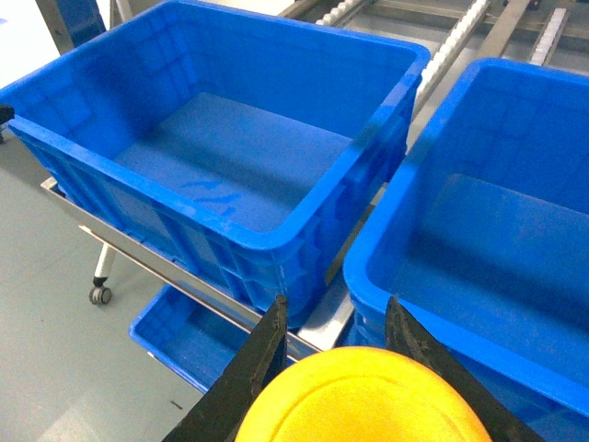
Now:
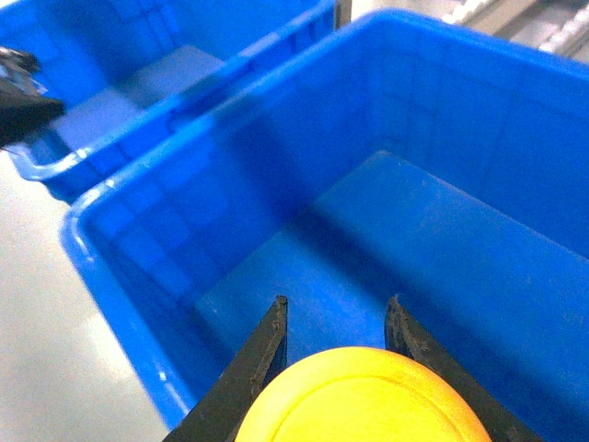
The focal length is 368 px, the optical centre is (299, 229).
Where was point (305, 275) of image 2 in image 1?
[458, 298]
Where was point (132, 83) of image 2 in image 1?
[161, 136]
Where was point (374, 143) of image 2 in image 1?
[459, 171]
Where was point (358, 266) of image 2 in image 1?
[498, 280]
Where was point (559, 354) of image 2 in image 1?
out of view
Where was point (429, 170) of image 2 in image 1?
[512, 189]
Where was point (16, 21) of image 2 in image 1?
[51, 84]
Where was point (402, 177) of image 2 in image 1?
[492, 197]
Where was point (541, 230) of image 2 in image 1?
out of view
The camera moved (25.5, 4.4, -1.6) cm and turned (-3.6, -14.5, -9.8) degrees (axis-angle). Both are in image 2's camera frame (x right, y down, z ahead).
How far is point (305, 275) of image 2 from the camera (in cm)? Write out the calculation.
Same point in image 1: (458, 298)
Lens distortion: small
Corrected for the turn = (458, 298) rotated by (3.6, 14.5, 9.8) degrees = (566, 321)
Disparity in x = 566 - 305 = 261 px
Pixels from centre = 566 - 299 = 267 px
Depth = (focal length · move right - pixels from centre · move ahead) / disparity = (368 · 25.5 - 267 · (-1.6)) / 261 = (9384 - (-427.2)) / 261 = 9811.2 / 261 = 37.6 cm
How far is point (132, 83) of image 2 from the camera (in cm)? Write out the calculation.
Same point in image 1: (161, 136)
Lens distortion: small
Corrected for the turn = (161, 136) rotated by (3.6, 14.5, 9.8) degrees = (277, 103)
Disparity in x = 277 - 132 = 145 px
Pixels from centre = 277 - 299 = -22 px
Depth = (focal length · move right - pixels from centre · move ahead) / disparity = (368 · 25.5 - (-22) · (-1.6)) / 145 = (9384 - 35.2) / 145 = 9348.8 / 145 = 64.5 cm
